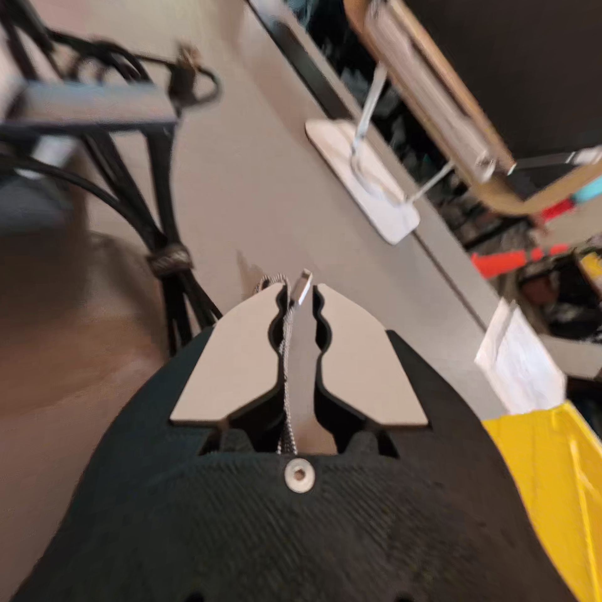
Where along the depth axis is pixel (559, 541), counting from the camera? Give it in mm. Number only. 144
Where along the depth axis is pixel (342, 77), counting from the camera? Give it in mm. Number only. 2558
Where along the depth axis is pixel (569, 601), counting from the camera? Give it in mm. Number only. 40
